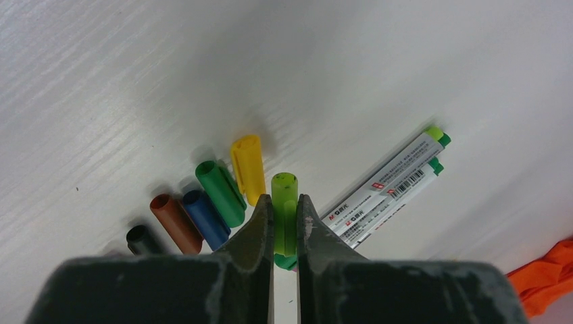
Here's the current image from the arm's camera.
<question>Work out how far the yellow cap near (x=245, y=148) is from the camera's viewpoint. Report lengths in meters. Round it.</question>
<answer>0.14 meters</answer>
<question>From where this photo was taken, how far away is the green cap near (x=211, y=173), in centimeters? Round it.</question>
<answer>14 centimeters</answer>
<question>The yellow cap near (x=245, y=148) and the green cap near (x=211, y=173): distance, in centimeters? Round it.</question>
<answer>2 centimeters</answer>
